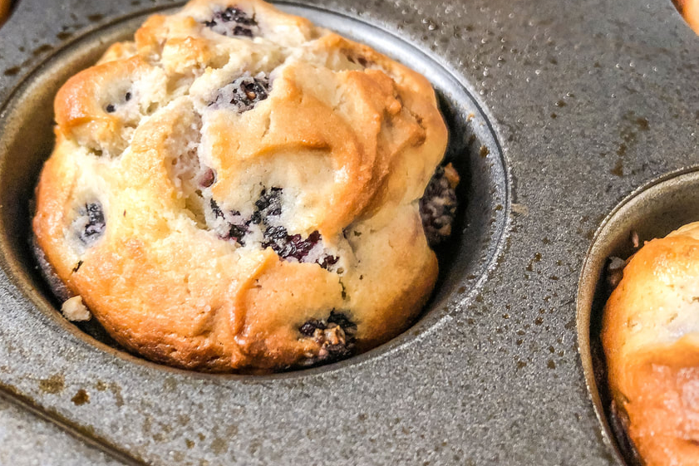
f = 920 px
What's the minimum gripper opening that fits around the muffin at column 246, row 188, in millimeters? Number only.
62
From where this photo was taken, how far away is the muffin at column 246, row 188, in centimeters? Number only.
14
